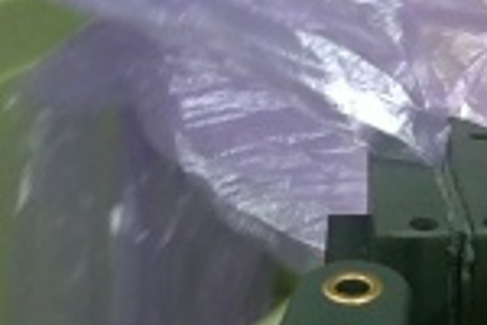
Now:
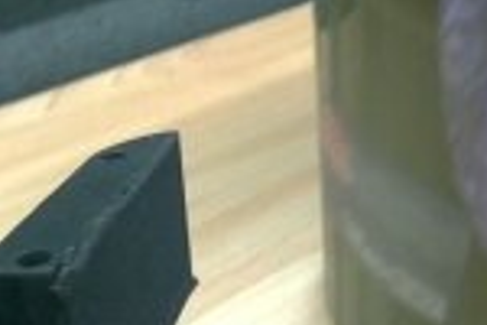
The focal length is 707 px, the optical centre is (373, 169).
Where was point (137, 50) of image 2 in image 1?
out of view
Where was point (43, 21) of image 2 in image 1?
out of view
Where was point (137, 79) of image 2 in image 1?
out of view
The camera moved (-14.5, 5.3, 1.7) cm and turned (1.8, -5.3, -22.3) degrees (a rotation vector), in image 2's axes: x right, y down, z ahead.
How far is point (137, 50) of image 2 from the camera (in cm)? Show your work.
Match in image 1: out of view, so can't triangulate
Depth ≈ 161.8 cm
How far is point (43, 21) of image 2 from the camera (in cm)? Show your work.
Match in image 1: out of view, so can't triangulate
Depth ≈ 166.7 cm
